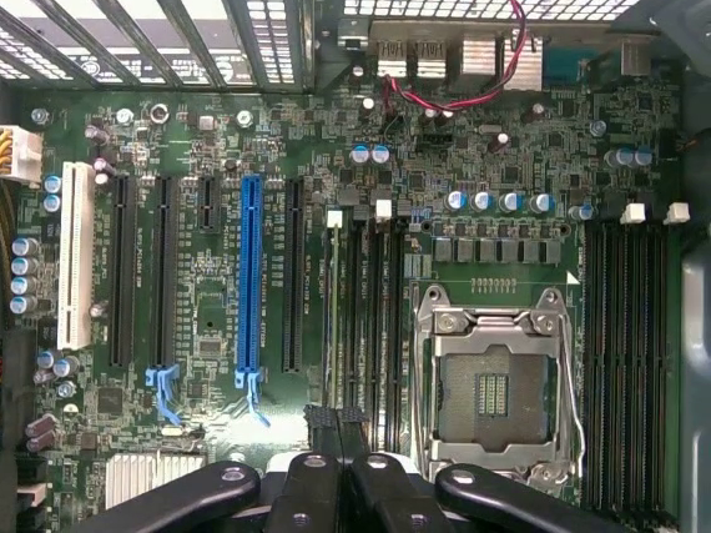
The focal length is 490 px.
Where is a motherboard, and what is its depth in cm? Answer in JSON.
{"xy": [263, 245], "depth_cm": 23.9}
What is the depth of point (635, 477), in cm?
23.1
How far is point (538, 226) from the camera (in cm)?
23.8
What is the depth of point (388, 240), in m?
0.237
